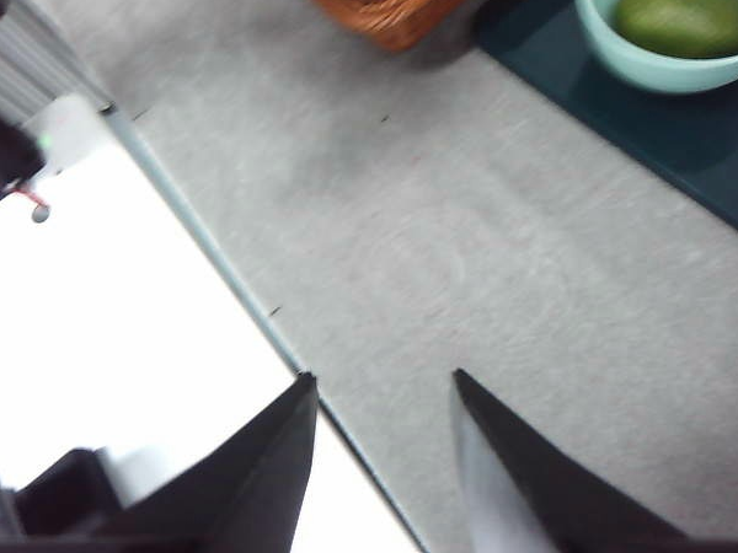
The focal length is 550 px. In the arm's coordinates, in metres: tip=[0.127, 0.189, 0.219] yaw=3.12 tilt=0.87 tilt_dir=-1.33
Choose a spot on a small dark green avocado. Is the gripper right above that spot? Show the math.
Small dark green avocado: pixel (685, 15)
Where the gripper would land: (485, 472)
Gap right in the picture ≈ 0.132 m
Gap up in the picture ≈ 0.229 m
Picture right, in the arm's axes = (cos(yaw), sin(yaw)) = (cos(3.12), sin(3.12)) = (-1.000, 0.022)
Picture up, in the arm's axes = (-sin(yaw), cos(yaw)) = (-0.022, -1.000)
Move = gap right * picture right + gap up * picture up = 0.132 * (-1.000, 0.022) + 0.229 * (-0.022, -1.000) = (-0.137, -0.226) m
Goal = tip + move = (0.127, 0.189) + (-0.137, -0.226) = (-0.010, -0.037) m
Distance to move = sqrt((-0.137)^2 + (-0.226)^2) = 0.264 m
Lined up (within 0.02 m)? 0.264 >= 0.02, so no
